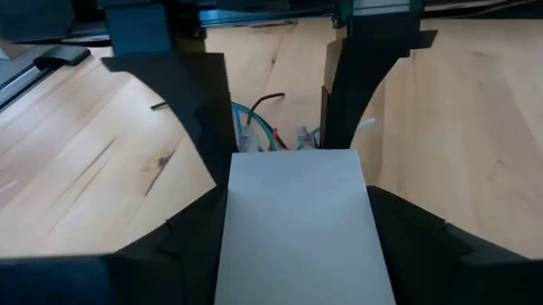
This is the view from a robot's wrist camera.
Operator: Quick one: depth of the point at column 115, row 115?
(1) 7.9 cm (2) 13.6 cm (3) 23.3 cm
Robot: (3)
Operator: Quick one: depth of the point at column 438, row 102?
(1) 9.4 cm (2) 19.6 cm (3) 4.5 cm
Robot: (2)
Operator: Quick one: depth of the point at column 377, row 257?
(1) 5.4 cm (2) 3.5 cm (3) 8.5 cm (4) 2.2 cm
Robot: (3)
